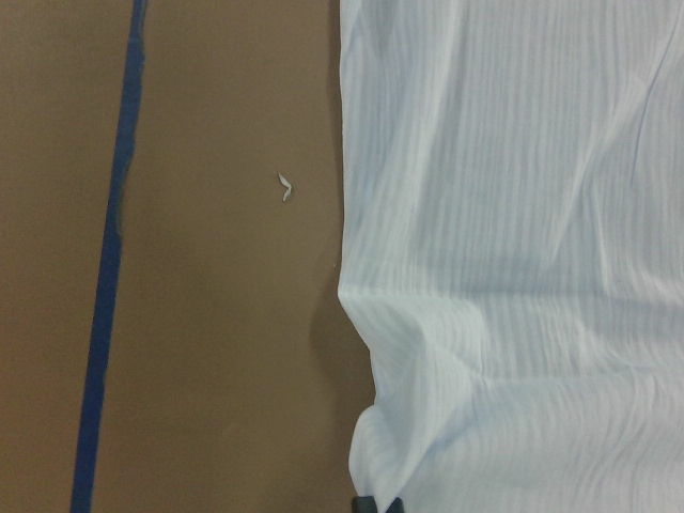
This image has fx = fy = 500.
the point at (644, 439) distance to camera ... 22.2 centimeters
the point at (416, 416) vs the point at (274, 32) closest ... the point at (416, 416)
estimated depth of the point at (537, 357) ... 22.7 centimeters
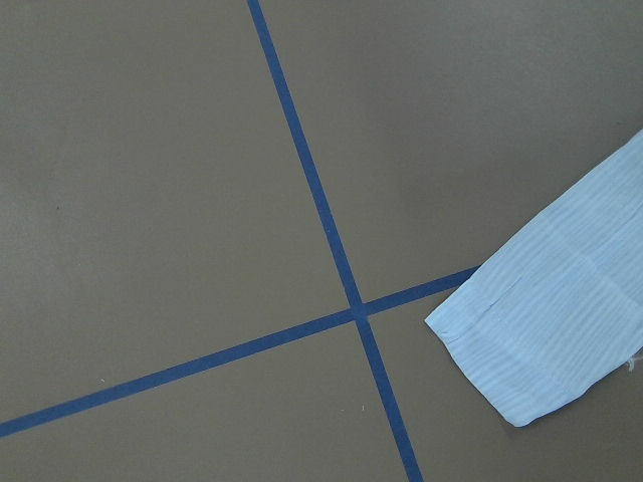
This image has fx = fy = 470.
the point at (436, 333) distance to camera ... 35.1 centimeters
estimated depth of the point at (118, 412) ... 34.7 centimeters
